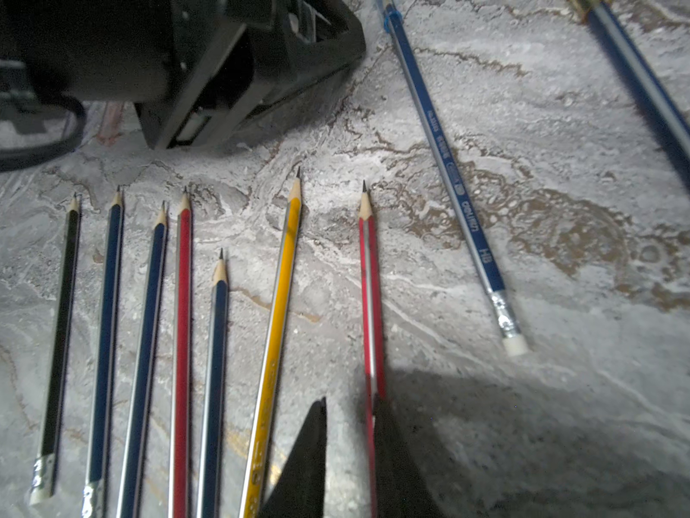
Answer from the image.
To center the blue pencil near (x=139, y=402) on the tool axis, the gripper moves 10.7cm to the left and 3.9cm down.
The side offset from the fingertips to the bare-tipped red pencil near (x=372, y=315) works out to 0.7cm to the right.
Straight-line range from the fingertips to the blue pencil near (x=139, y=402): 12.0cm.
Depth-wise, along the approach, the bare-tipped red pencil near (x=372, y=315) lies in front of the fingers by 3.2cm.
